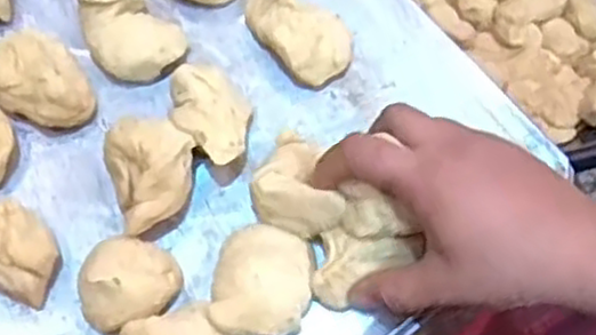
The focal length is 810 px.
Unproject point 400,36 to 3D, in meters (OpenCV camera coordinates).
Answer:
(0.061, -0.078, 0.481)

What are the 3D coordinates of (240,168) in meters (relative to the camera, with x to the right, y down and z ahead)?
(-0.032, 0.001, 0.456)

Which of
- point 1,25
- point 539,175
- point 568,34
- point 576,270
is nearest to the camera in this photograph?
point 576,270

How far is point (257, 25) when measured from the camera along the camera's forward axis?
47.3 cm

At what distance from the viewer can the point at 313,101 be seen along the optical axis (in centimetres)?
47.3

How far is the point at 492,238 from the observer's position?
36.0 cm

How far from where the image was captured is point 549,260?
13.77 inches

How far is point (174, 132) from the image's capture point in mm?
432

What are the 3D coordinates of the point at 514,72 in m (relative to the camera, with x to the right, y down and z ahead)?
(0.239, -0.105, 0.889)

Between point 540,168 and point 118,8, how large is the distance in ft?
0.807

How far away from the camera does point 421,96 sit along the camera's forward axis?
473 mm

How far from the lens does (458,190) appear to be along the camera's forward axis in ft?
1.199

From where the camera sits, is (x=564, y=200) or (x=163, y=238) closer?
(x=564, y=200)

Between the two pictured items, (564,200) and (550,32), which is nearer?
(564,200)

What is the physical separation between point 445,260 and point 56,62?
239 mm

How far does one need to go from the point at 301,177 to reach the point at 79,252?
0.126 m

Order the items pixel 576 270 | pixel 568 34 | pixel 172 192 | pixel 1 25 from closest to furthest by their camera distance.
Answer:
pixel 576 270 < pixel 172 192 < pixel 1 25 < pixel 568 34

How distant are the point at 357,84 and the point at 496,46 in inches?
18.09

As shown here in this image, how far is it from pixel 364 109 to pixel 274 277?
0.389 feet

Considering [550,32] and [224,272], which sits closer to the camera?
[224,272]

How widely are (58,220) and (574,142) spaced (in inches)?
23.69

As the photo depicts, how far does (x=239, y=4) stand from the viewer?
48.8cm

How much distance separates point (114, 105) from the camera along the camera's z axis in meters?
0.466
